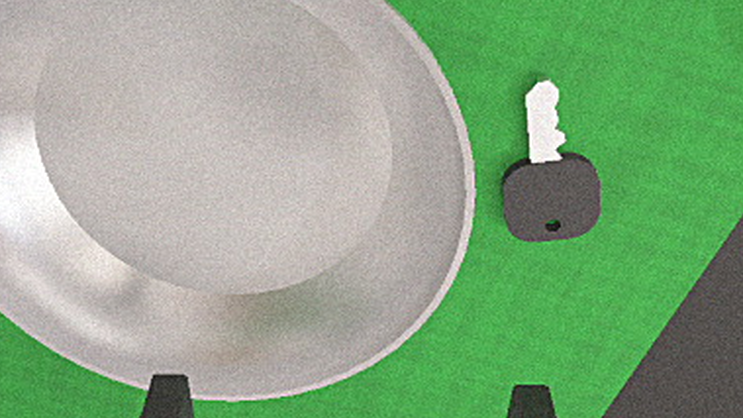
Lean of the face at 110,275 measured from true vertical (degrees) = 55
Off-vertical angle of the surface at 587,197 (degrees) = 90
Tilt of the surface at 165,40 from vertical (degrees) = 90
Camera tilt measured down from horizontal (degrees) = 57
